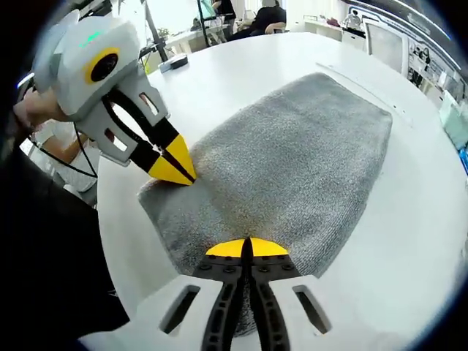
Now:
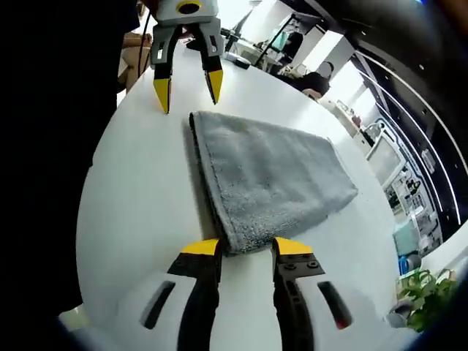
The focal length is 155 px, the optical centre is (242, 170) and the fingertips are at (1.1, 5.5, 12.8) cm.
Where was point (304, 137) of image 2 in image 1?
[283, 96]
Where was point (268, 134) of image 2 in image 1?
[225, 148]
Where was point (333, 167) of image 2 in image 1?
[343, 106]
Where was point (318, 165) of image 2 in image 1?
[320, 122]
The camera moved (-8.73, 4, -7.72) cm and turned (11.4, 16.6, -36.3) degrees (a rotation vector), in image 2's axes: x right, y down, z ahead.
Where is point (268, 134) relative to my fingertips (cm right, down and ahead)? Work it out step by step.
Match in image 1: (225, 148)
Lens distortion: small
Corrected for the turn = (225, 148) rotated by (-11.4, -16.6, 36.3) degrees = (188, 156)
Parallax in x = 188 − 268 = -80 px
Pixels from centre = 188 − 242 = -54 px
Depth = (focal length × move right − pixels from centre × move ahead) / parallax = (155 × (-8.73) − (-54) × (-7.72)) / (-80) = (-1353.15 − 416.88) / (-80) = -1770.03 / (-80) = 22.1 cm
Right of the camera = (x − centre x) × depth / focal length = (268 − 242) × 22.1 / 155 = 3.7 cm
Down from the camera = (y − centre y) × depth / focal length = (134 − 170) × 22.1 / 155 = -5.1 cm
From the fingertips = (right, down, depth) − fingertips = (3.7, -5.1, 22.1) − (1.1, 5.5, 12.8) = (2.6, -10.6, 9.3) cm
Between the fingers? no
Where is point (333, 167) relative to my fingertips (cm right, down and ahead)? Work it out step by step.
Match in image 1: (343, 106)
Lens distortion: too large to triangulate
Estimated depth ≈ 29.5 cm
Right of the camera ≈ 19.7 cm
Down from the camera ≈ -0.5 cm
From the fingertips = (right, down, depth) − fingertips = (19.7, -0.5, 29.5) − (1.1, 5.5, 12.8) = (18.6, -6.0, 16.7) cm
Between the fingers? no
